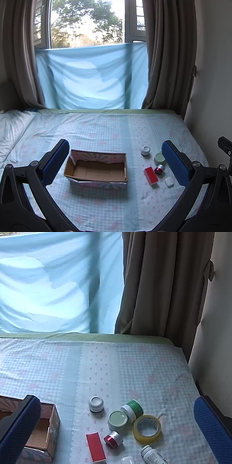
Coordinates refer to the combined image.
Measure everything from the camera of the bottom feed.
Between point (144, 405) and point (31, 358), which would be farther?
point (31, 358)

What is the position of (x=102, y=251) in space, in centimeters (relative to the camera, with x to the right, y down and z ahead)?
(-8.0, -58.5, 98.1)

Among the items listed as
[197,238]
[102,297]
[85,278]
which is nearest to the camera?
[197,238]

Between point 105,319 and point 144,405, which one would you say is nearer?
point 144,405

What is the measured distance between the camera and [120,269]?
1.047 m

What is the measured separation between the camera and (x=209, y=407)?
93 mm

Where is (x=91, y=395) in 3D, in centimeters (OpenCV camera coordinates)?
(-9.9, 19.2, 71.2)

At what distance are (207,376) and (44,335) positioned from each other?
0.960 m

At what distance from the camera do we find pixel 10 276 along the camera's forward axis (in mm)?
1025

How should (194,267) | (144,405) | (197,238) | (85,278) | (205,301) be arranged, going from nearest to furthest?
(144,405) → (197,238) → (194,267) → (205,301) → (85,278)

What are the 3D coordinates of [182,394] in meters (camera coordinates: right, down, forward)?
(0.284, 0.199, 0.723)

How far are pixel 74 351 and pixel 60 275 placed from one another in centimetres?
52.3

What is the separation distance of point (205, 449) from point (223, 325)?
1.850 feet

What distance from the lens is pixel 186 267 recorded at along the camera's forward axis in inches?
33.47

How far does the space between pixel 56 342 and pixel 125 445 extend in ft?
2.168

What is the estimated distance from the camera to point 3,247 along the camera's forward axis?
2.942ft

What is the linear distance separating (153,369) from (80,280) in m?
0.712

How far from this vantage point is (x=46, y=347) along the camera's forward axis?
93.5 centimetres

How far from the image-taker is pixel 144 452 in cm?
50.6

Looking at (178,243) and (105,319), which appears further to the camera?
(105,319)

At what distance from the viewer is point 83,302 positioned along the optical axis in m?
1.189

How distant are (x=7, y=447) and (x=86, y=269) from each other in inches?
44.34

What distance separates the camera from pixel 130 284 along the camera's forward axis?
2.955ft
